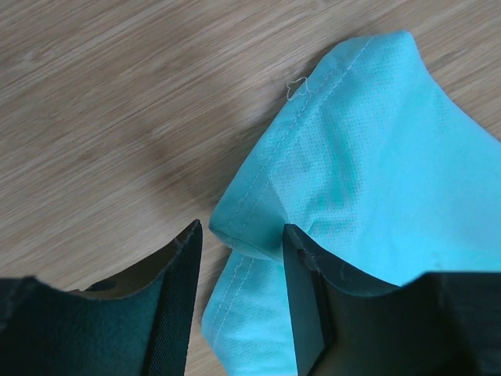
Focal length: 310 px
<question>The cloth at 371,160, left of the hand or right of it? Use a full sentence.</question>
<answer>Relative to my fingers, the cloth at 371,160 is on my right.</answer>
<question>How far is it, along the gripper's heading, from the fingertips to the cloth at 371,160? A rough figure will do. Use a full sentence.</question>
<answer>The remaining forward travel before the fingers are even with the cloth at 371,160 is 2 centimetres.</answer>
